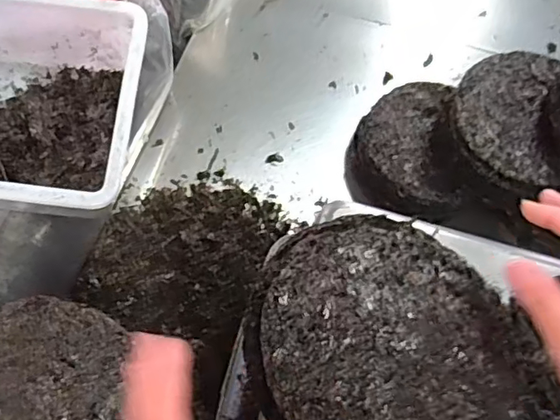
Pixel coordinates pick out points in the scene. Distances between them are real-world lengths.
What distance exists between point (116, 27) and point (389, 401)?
545 mm

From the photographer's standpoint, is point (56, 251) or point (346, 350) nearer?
point (346, 350)

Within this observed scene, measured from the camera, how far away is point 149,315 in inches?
30.08

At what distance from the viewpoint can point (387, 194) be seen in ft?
2.75

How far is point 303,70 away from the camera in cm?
98.8

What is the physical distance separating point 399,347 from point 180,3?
0.75 m

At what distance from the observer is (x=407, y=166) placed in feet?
2.73

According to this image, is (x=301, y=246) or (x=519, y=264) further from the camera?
(x=301, y=246)

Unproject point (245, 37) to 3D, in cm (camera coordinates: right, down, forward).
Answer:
(-6.6, -32.0, 100.8)

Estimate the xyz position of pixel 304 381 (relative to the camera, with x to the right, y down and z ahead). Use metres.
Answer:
(0.017, 0.129, 0.403)

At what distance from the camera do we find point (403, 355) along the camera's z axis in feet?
1.42

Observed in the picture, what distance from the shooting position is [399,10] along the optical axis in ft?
3.51

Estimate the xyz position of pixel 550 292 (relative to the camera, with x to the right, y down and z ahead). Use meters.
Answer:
(0.153, 0.048, 0.332)

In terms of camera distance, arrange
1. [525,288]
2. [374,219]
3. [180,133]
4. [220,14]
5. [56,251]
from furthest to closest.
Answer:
[220,14] → [180,133] → [56,251] → [374,219] → [525,288]

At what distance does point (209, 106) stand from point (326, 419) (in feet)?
2.16

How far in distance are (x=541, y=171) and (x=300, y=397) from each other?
0.49 meters

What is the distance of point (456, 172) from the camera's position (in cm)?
81.7

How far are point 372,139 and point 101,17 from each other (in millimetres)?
427

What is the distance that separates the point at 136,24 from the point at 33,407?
0.47 meters

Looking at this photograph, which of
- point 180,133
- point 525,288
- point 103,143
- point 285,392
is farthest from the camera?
point 180,133

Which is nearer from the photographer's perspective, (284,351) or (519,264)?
(519,264)

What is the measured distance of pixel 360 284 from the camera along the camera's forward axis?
0.46 metres

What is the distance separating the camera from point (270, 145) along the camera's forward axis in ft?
3.02
